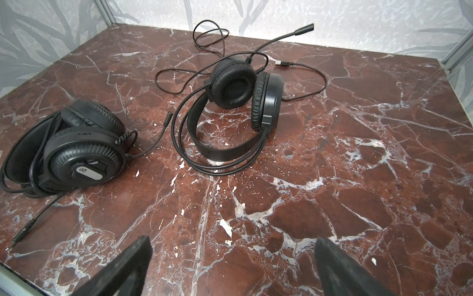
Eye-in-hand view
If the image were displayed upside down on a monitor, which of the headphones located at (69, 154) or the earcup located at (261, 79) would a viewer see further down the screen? the earcup
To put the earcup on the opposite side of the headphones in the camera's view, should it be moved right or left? left
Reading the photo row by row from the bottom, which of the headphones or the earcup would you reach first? the headphones
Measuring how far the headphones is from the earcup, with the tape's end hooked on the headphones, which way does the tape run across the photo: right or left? right
